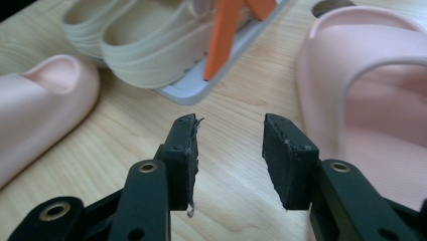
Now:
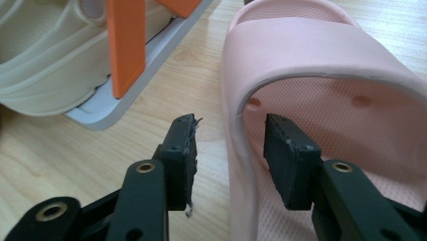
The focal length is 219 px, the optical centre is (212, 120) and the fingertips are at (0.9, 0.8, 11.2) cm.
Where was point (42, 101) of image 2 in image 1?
[149, 76]
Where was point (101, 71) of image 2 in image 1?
[193, 57]
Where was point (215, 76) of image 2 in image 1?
[288, 71]
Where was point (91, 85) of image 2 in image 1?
[184, 68]
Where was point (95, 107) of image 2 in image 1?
[185, 86]
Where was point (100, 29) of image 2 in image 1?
[200, 23]
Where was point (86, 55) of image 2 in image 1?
[187, 43]
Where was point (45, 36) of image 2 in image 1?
[165, 24]
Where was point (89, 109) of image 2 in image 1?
[180, 87]
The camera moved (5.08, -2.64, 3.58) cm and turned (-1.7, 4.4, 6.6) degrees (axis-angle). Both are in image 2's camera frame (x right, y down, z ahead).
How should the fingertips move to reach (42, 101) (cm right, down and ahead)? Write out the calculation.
Same point in image 1: (149, 76)
Lens distortion: small
With the camera's turn undone = (149, 76) rotated by (1.7, -4.4, -6.6) degrees = (125, 77)
Disparity in x = 125 − 42 = 83 px
Pixels from centre = 125 − 212 = -87 px
Depth = (focal length × move right − pixels from centre × move ahead) / disparity = (219 × 5.08 − (-87) × 3.58) / 83 = (1112.52 − (-311.46)) / 83 = 1423.98 / 83 = 17.2 cm
Right of the camera = (x − centre x) × depth / focal length = (42 − 212) × 17.2 / 219 = -13.4 cm
Down from the camera = (y − centre y) × depth / focal length = (101 − 120) × 17.2 / 219 = -1.5 cm
From the fingertips = (right, down, depth) − fingertips = (-13.4, -1.5, 17.2) − (0.9, 0.8, 11.2) = (-14.3, -2.3, 6.0) cm
Between the fingers? no
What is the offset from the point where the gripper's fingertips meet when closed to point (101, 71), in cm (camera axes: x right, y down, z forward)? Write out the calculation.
Same point in image 1: (193, 57)
Lens distortion: small
With the camera's turn undone = (193, 57) rotated by (1.7, -4.4, -6.6) degrees = (168, 53)
Disparity in x = 168 − 101 = 67 px
Pixels from centre = 168 − 212 = -44 px
Depth = (focal length × move right − pixels from centre × move ahead) / disparity = (219 × 5.08 − (-44) × 3.58) / 67 = (1112.52 − (-157.52)) / 67 = 1270.04 / 67 = 19.0 cm
Right of the camera = (x − centre x) × depth / focal length = (101 − 212) × 19.0 / 219 = -9.6 cm
Down from the camera = (y − centre y) × depth / focal length = (71 − 120) × 19.0 / 219 = -4.3 cm
From the fingertips = (right, down, depth) − fingertips = (-9.6, -4.3, 19.0) − (0.9, 0.8, 11.2) = (-10.5, -5.1, 7.8) cm
Between the fingers? no
